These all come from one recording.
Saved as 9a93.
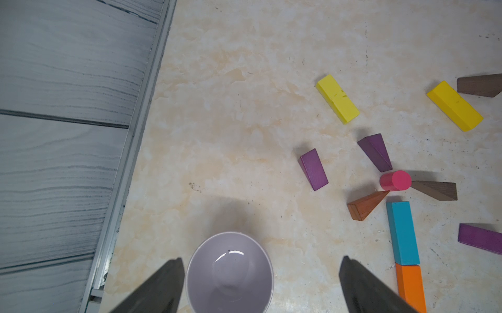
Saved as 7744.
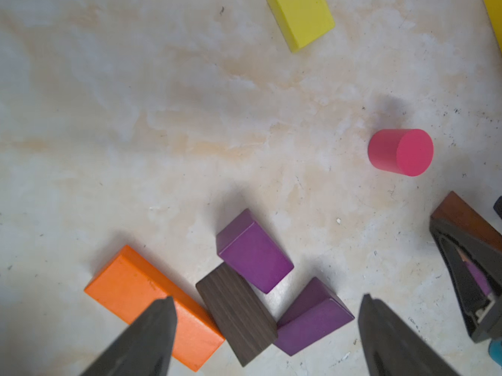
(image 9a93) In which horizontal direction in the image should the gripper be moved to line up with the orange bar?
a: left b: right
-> b: right
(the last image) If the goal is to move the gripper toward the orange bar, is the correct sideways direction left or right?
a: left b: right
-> a: left
